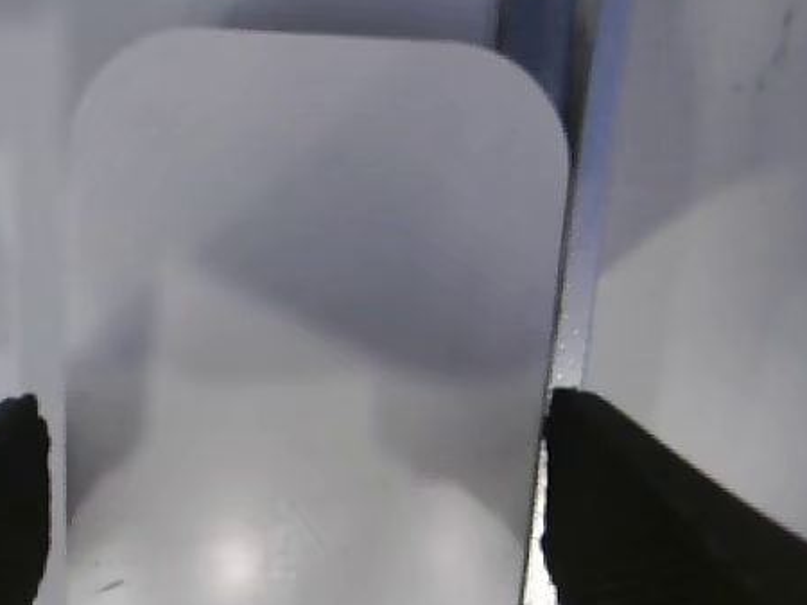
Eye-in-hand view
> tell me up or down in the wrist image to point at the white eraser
Up
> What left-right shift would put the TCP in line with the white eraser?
Right by 0.3 centimetres
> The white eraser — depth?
11.2 centimetres
